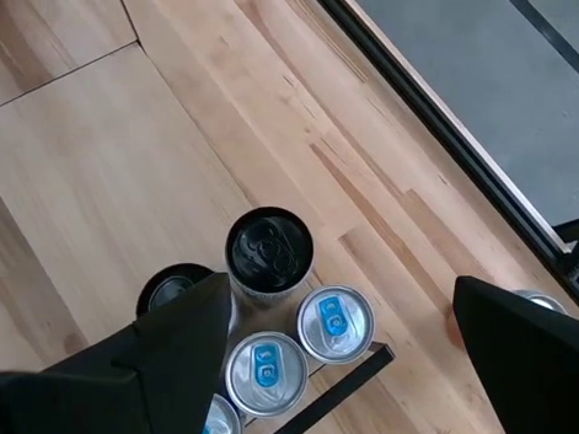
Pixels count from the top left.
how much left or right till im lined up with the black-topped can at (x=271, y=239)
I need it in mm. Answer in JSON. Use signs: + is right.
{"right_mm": -38}

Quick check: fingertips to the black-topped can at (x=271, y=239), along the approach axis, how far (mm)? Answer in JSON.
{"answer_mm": 135}

